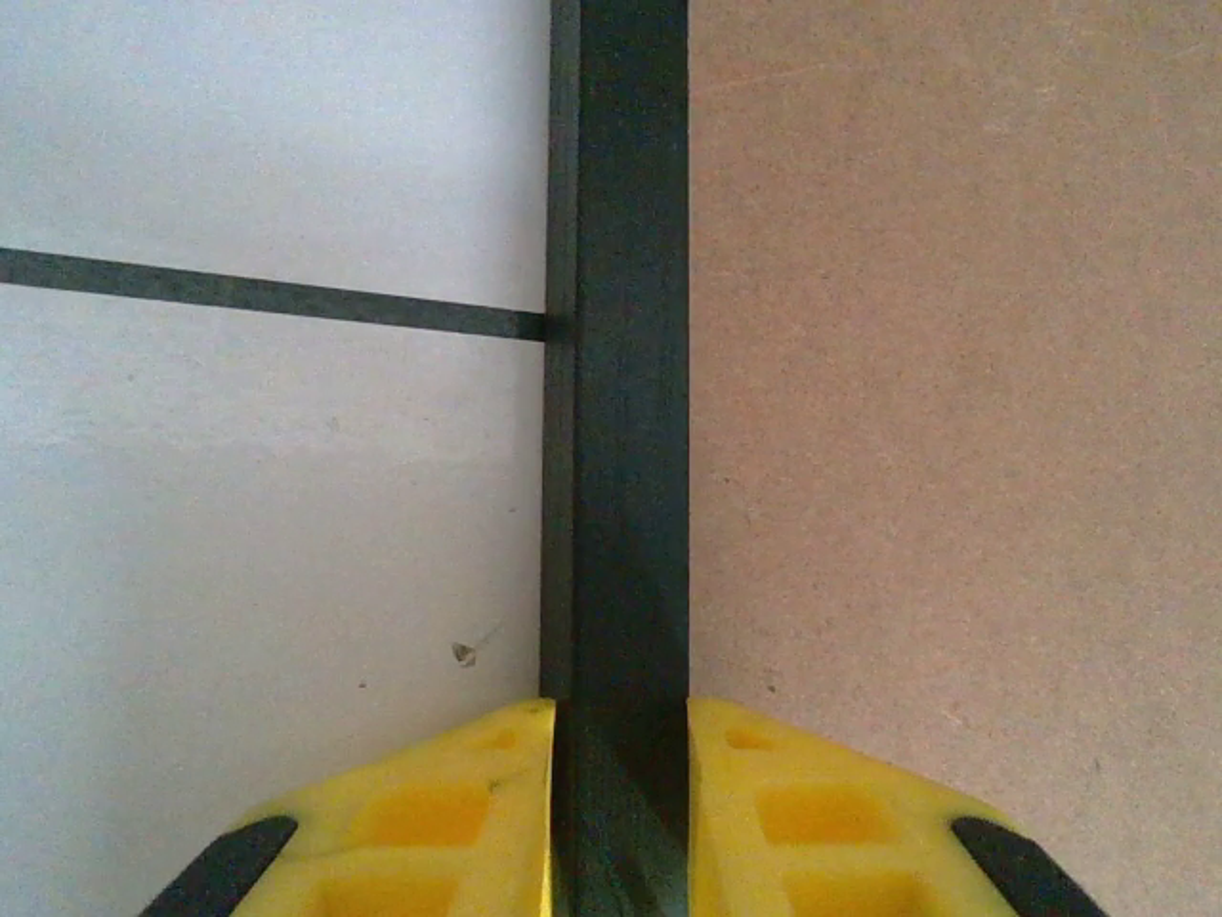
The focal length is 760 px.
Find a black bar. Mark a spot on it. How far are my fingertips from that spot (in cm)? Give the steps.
Where the fingertips would meet: at (618, 738), depth ~ 9.4 cm
Black bar: at (613, 648), depth ~ 8.7 cm
Forward = object depth - fingertip depth = 8.7 - 9.4 = -0.7 cm
Right of the fingertips ~ -0.1 cm
Down from the fingertips ~ -1.3 cm
Distance = sqrt(forward**2 + right**2 + down**2) = sqrt((-0.7)**2 + (-0.1)**2 + (-1.3)**2) = 1.5 cm
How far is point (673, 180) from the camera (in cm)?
9.4
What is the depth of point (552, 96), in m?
0.10
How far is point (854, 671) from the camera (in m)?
0.11
